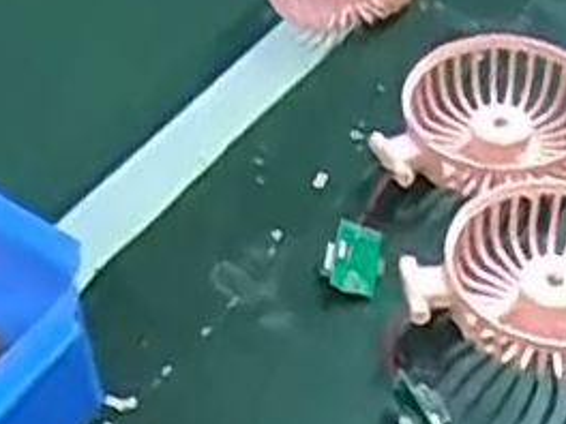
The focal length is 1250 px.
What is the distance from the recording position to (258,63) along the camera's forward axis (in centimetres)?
63.3

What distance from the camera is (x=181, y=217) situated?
0.543 metres

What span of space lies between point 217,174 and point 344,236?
77mm

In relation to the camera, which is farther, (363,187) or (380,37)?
(380,37)

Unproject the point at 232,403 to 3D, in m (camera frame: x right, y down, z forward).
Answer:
(-0.020, 0.075, 0.492)

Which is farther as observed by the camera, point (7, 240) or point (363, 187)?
point (363, 187)

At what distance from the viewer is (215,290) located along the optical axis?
529 mm

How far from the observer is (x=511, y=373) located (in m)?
0.482

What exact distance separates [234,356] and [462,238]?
0.105 metres

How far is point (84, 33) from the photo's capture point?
1.238 m

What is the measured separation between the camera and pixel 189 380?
0.500 meters

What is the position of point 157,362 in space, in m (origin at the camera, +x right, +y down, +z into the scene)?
(-0.050, 0.060, 0.502)

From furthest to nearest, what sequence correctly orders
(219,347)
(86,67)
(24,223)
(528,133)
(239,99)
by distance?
(86,67) > (239,99) > (528,133) > (219,347) > (24,223)

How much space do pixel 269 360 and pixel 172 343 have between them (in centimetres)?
4.0

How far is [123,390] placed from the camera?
49.3cm

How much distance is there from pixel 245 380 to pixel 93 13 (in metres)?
0.769

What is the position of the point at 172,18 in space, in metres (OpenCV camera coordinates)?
(-0.103, -0.181, 1.160)

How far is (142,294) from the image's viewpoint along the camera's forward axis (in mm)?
515

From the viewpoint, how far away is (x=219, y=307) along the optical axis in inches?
20.60

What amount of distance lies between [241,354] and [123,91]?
0.813 metres

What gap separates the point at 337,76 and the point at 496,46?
0.295 ft

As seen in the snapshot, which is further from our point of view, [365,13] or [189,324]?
[365,13]

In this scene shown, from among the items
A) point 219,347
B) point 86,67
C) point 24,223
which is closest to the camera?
point 24,223
